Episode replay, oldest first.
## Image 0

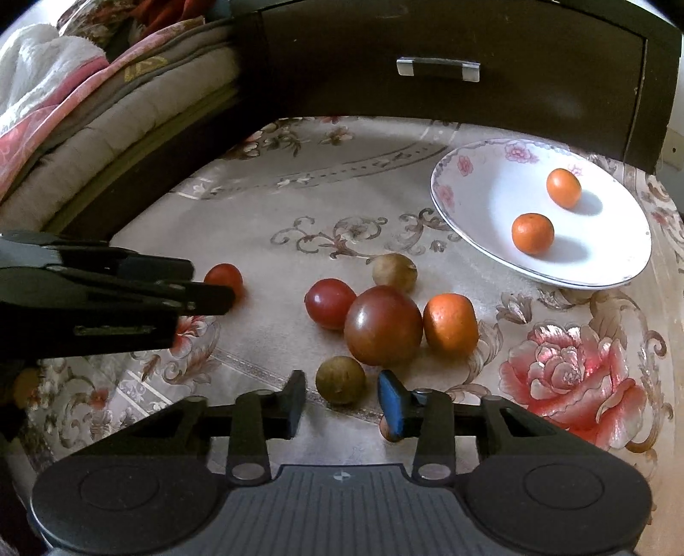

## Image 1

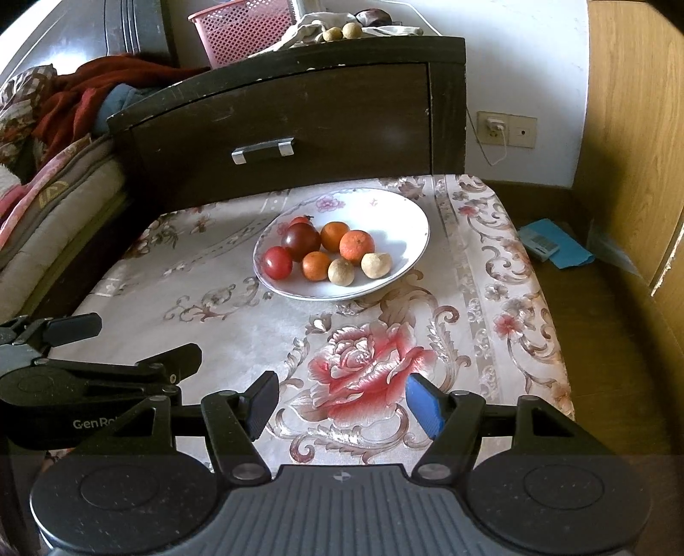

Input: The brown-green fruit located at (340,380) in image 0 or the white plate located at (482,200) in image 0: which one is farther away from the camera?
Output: the white plate
